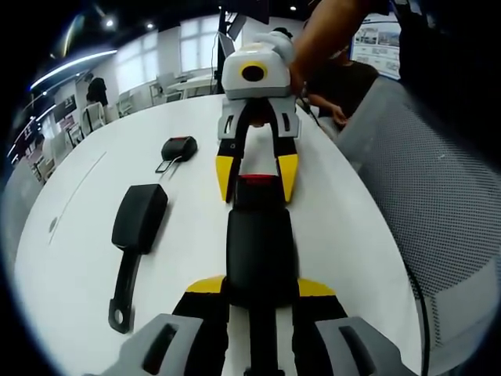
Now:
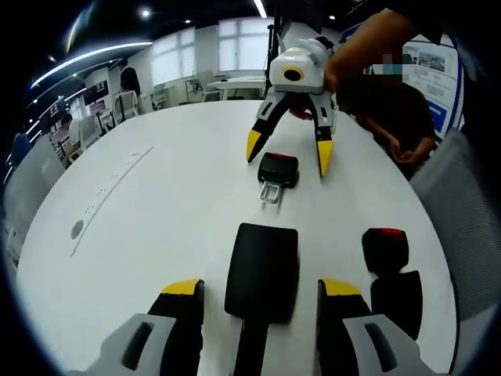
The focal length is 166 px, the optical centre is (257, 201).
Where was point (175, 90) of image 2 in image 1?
[140, 96]
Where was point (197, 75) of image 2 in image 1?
[159, 79]
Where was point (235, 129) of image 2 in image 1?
[167, 125]
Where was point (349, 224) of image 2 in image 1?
hidden
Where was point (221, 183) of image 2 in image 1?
[140, 167]
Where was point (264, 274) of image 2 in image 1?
[132, 212]
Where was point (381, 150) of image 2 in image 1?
[308, 119]
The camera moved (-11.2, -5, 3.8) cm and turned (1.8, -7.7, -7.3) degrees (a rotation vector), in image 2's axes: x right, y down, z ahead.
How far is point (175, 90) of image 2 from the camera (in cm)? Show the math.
Match in image 1: (140, 96)
Lens distortion: too large to triangulate
Depth ≈ 335.7 cm
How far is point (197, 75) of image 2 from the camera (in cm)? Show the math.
Match in image 1: (159, 79)
Lens distortion: too large to triangulate
Depth ≈ 171.2 cm
